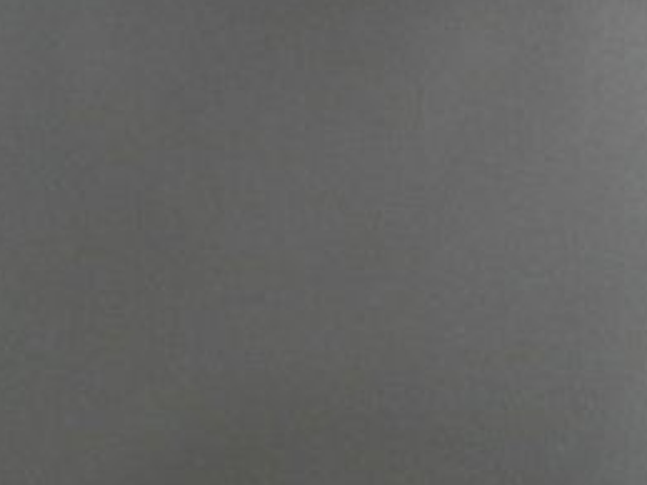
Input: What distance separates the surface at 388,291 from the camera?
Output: Close to 23.3 cm.
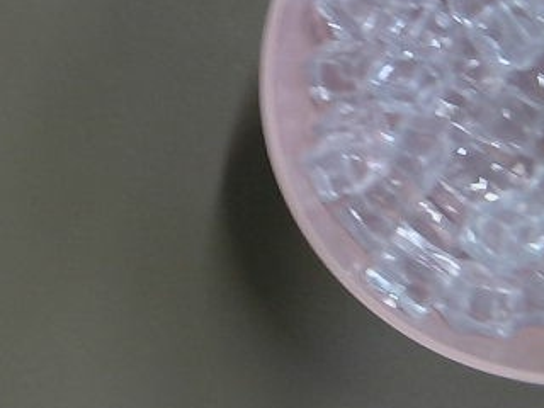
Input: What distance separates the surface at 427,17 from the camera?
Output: Close to 31.3 cm.
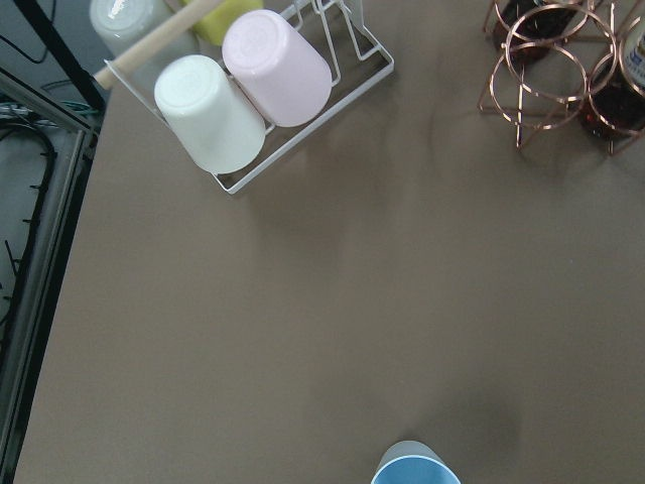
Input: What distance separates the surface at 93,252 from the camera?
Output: Close to 55.3 cm.
